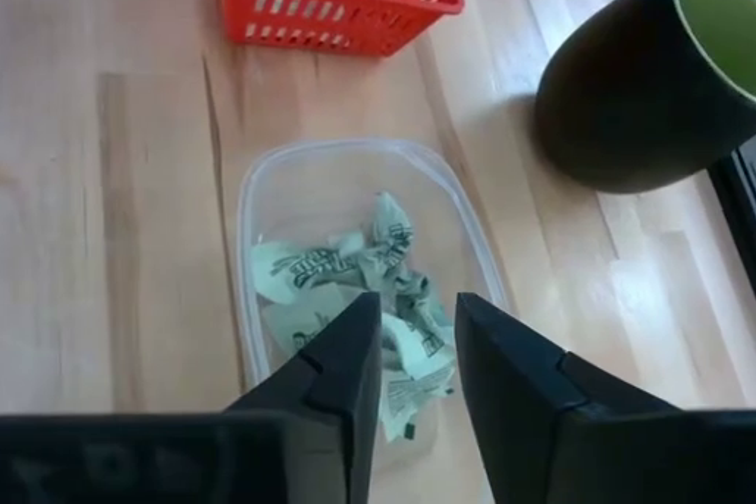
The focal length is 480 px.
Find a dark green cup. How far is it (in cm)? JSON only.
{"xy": [671, 78], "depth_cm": 21.1}
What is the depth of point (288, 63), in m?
0.241
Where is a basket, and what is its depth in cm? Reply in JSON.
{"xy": [292, 12], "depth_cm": 21.0}
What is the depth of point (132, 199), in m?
0.191
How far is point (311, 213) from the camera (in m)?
0.220
